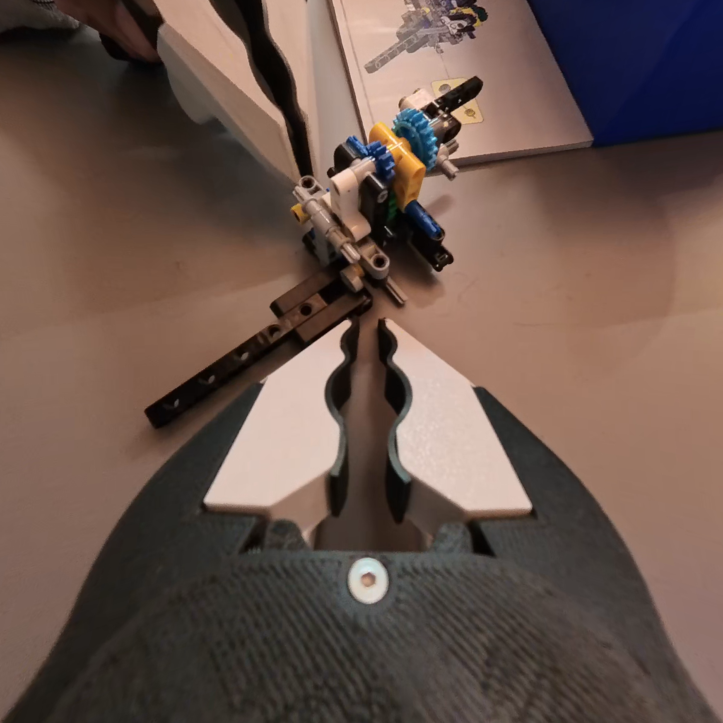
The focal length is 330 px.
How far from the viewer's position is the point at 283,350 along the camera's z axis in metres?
0.155

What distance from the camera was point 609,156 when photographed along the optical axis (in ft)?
0.603

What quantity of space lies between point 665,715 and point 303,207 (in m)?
0.148

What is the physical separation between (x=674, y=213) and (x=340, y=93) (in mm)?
200

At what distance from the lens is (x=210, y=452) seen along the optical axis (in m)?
0.076

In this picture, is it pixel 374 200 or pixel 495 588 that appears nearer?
pixel 495 588

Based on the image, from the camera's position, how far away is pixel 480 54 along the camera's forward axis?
0.197 m

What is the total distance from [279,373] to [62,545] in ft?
0.388

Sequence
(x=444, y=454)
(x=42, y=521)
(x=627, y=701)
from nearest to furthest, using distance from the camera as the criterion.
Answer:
(x=627, y=701)
(x=444, y=454)
(x=42, y=521)

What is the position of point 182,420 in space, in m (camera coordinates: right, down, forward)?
(-0.077, 0.025, 0.147)

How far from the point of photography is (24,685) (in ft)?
0.408

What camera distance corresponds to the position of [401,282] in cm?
16.4

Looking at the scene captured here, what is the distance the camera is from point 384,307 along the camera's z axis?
0.161 metres

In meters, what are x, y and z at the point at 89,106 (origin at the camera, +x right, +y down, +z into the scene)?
(-0.151, -0.143, 0.185)

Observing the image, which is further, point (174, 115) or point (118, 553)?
point (174, 115)

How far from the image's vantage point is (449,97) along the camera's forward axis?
0.464ft

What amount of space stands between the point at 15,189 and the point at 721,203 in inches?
14.85

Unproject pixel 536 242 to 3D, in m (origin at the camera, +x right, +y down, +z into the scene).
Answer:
(0.092, -0.063, 0.170)

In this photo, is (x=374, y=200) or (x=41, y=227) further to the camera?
(x=41, y=227)

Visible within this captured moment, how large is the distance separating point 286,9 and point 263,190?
0.234 ft

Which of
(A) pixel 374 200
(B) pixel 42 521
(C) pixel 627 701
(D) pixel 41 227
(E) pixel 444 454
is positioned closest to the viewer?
(C) pixel 627 701

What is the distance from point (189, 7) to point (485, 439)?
0.162m

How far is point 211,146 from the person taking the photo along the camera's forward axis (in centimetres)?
18.1
